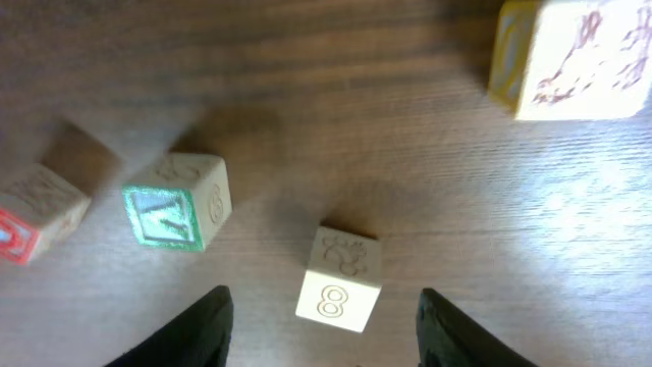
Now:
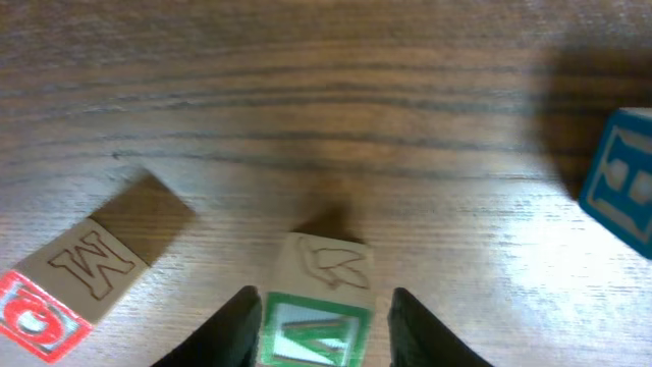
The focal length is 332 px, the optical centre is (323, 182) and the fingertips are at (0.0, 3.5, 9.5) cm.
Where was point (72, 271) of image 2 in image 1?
[22, 197]
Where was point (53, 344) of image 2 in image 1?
[17, 249]
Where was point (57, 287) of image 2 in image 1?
[10, 208]
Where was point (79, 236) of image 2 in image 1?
[27, 174]
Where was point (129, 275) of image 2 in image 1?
[71, 201]
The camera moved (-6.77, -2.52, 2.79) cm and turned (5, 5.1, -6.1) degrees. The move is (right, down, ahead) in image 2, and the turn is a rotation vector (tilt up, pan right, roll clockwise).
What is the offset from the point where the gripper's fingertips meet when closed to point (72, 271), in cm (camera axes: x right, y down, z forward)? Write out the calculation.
Match in image 1: (22, 197)
Lens distortion: small
Without the rotation = (22, 197) rotated by (-5, -5.1, 6.1) degrees = (-40, 192)
Disparity in x = -40 - 72 = -112 px
Pixels from centre = -40 - 323 = -363 px
Depth = (focal length · move right - pixels from centre · move ahead) / disparity = (332 · (-6.77) - (-363) · 2.79) / (-112) = (-2247.64 - (-1012.77)) / (-112) = -1234.87 / (-112) = 11.0 cm
Right of the camera = (x - centre x) · depth / focal length = (72 - 323) · 11.0 / 332 = -8.3 cm
Down from the camera = (y - centre y) · depth / focal length = (271 - 182) · 11.0 / 332 = 2.9 cm
From the fingertips = (right, down, depth) - fingertips = (-8.3, 2.9, 11.0) - (0.0, 3.5, 9.5) = (-8.3, -0.6, 1.5) cm
Would the fingertips close on that exact spot? no
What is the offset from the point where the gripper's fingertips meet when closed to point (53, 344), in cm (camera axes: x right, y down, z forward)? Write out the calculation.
Match in image 1: (17, 249)
Lens distortion: small
Without the rotation = (17, 249) rotated by (-5, -5.1, 6.1) degrees = (-57, 249)
Disparity in x = -57 - 53 = -110 px
Pixels from centre = -57 - 323 = -380 px
Depth = (focal length · move right - pixels from centre · move ahead) / disparity = (332 · (-6.77) - (-380) · 2.79) / (-110) = (-2247.64 - (-1060.2)) / (-110) = -1187.44 / (-110) = 10.8 cm
Right of the camera = (x - centre x) · depth / focal length = (53 - 323) · 10.8 / 332 = -8.8 cm
Down from the camera = (y - centre y) · depth / focal length = (344 - 182) · 10.8 / 332 = 5.3 cm
From the fingertips = (right, down, depth) - fingertips = (-8.8, 5.3, 10.8) - (0.0, 3.5, 9.5) = (-8.8, 1.8, 1.3) cm
Would the fingertips close on that exact spot? no
